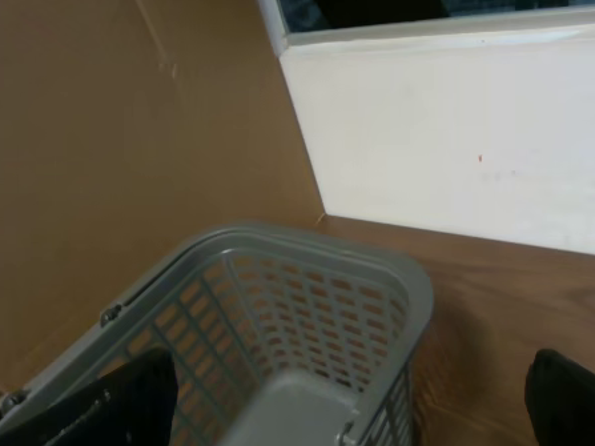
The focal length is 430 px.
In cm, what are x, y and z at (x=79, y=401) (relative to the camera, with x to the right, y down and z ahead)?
(-3.6, 3.0, 7.6)

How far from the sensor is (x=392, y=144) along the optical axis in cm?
75.9

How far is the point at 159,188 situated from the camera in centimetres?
62.3

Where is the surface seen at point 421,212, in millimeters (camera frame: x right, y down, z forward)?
(240, -21, 814)

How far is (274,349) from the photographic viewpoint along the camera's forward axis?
0.596m

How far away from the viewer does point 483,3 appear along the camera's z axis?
1.907 feet

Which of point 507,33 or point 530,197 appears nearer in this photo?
point 507,33

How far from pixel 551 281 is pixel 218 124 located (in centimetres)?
58.2

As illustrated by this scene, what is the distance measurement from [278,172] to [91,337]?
469 mm

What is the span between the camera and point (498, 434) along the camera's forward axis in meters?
0.500

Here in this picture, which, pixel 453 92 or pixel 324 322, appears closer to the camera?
pixel 324 322

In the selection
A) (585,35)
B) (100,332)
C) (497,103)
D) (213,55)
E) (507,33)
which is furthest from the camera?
(213,55)

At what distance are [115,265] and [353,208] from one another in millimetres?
490

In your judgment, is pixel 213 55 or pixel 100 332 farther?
pixel 213 55

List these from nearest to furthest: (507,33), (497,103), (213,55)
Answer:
1. (507,33)
2. (497,103)
3. (213,55)

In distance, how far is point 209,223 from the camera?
70.6cm

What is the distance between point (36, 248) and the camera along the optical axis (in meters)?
0.511

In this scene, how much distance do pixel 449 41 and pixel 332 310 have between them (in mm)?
415

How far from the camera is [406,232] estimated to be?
845 mm

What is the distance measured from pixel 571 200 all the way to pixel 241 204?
0.537 meters

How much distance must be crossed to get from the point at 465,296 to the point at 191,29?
0.575 meters

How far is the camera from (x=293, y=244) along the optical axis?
0.457 meters

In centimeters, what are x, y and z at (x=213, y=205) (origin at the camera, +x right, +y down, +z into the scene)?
(-13.1, -2.8, 70.8)
